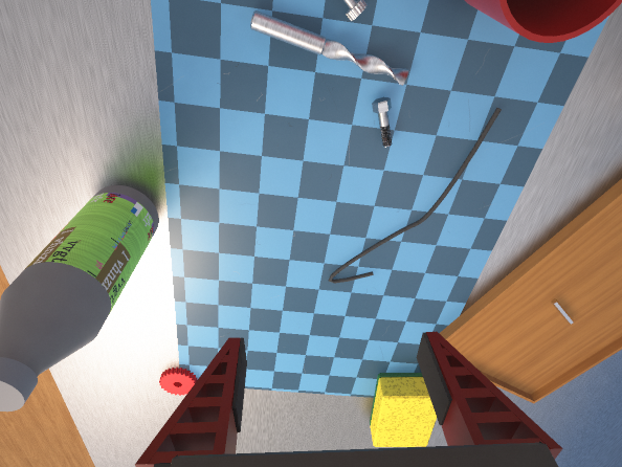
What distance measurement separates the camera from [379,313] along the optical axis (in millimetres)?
435

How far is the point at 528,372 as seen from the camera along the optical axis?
493mm

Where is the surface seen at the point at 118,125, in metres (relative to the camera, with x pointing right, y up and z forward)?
(-0.156, 0.088, 0.314)

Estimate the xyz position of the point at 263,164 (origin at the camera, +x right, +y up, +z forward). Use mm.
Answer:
(-41, 59, 335)

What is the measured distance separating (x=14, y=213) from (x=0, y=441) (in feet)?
6.398

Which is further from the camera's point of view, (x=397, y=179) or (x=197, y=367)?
(x=197, y=367)

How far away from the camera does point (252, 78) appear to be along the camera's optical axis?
0.976 feet

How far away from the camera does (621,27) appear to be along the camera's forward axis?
0.289 meters

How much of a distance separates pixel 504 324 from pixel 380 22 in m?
0.346

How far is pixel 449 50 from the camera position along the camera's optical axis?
292 mm

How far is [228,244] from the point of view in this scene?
379 millimetres

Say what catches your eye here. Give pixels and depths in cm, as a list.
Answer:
- bolt [383, 118]: 30.7 cm
- bottle [64, 295]: 23.1 cm
- tray [593, 284]: 41.5 cm

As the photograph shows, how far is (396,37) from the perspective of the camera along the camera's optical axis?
286mm

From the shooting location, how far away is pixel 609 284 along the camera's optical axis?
41.6 cm

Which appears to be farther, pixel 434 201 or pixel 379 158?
pixel 434 201

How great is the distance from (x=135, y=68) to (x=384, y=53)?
18.6 centimetres

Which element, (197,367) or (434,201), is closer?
(434,201)

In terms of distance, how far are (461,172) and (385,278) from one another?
130mm
